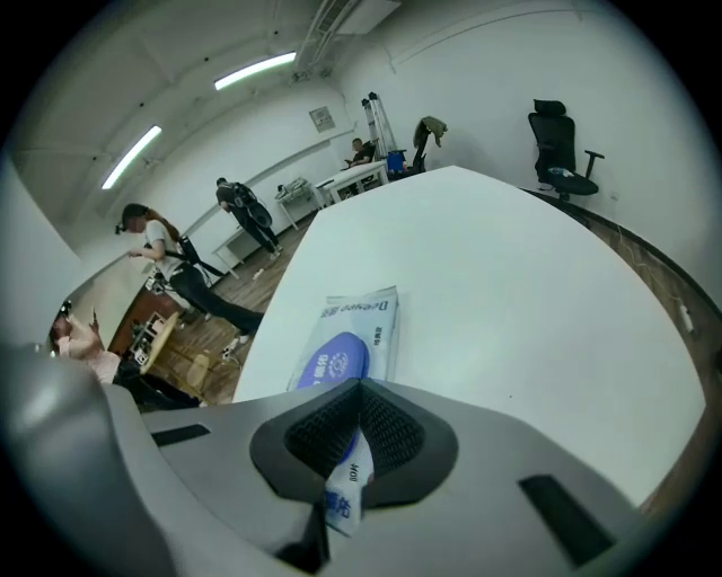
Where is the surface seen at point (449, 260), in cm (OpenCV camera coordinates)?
(13.3, -5.0, 23.9)

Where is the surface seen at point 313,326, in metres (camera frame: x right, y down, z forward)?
(-0.073, 0.048, 0.247)

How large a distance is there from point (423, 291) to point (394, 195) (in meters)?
0.429

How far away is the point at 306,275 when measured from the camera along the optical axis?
352 millimetres

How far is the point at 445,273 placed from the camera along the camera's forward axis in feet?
0.744

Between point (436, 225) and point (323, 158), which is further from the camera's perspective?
point (323, 158)

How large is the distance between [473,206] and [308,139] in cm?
425.6

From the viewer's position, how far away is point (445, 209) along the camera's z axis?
1.134ft

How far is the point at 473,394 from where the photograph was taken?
0.402ft

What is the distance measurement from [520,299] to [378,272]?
20.5cm

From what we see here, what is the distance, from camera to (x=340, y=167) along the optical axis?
3471mm

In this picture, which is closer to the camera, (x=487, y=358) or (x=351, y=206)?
(x=487, y=358)

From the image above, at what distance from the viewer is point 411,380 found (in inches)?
6.00

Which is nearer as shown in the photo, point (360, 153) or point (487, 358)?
point (487, 358)

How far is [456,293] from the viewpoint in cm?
19.8

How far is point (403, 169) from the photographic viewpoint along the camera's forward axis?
1984mm

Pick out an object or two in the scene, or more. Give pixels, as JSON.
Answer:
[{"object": "office chair", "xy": [562, 148]}, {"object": "pack", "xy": [342, 345]}]

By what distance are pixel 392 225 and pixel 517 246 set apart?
252mm
